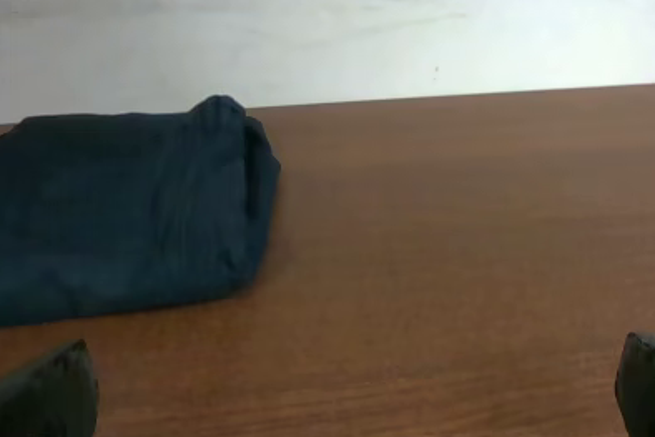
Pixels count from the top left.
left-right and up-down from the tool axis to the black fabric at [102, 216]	0.179 m to the left, then 0.119 m down
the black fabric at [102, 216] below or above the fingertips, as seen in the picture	above
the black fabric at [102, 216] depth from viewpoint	0.373 m
